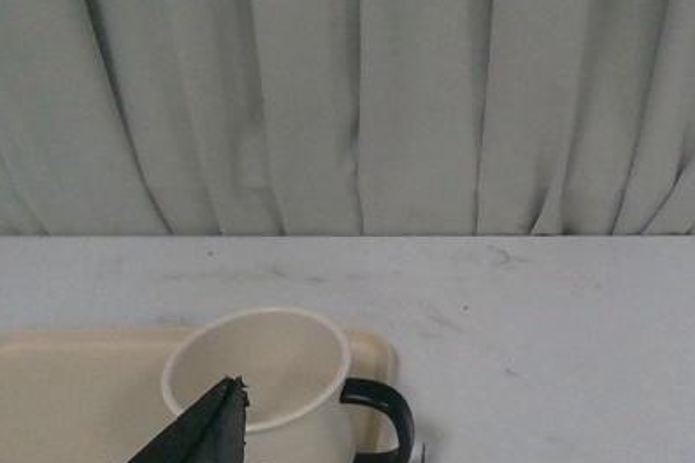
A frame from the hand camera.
Straight-line range from the fingertips to the mug at pixel x=290, y=356: 34 centimeters.
